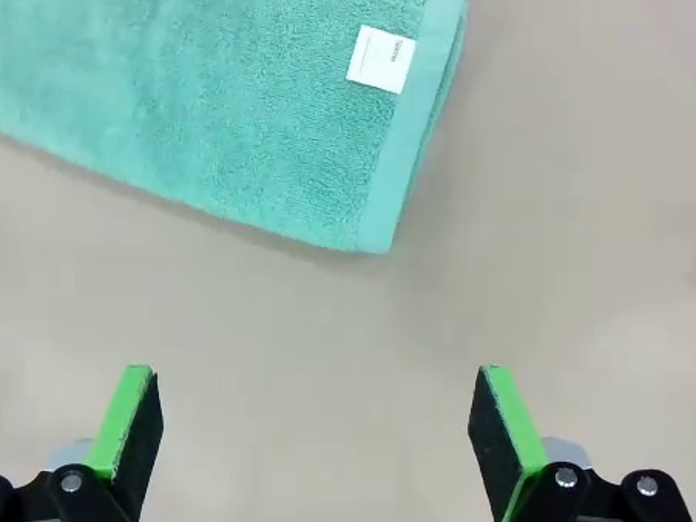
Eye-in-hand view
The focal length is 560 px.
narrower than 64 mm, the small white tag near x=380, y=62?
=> Yep.
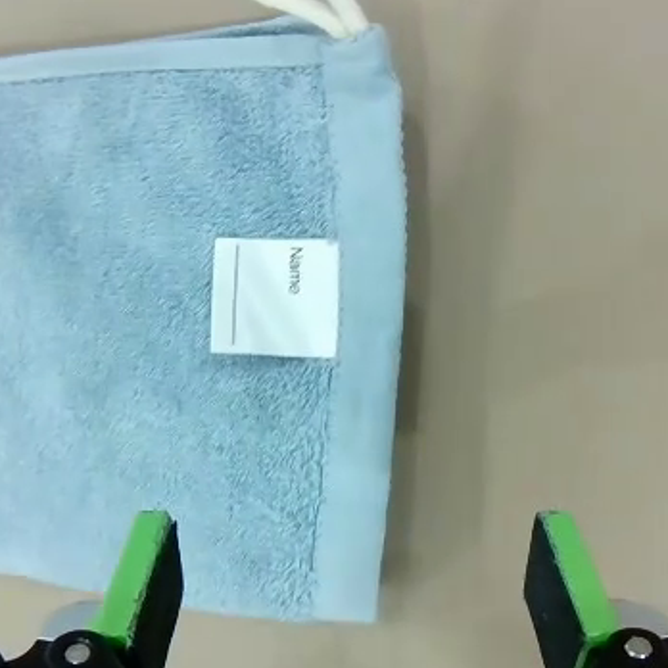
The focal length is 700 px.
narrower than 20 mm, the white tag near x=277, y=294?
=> Nope.
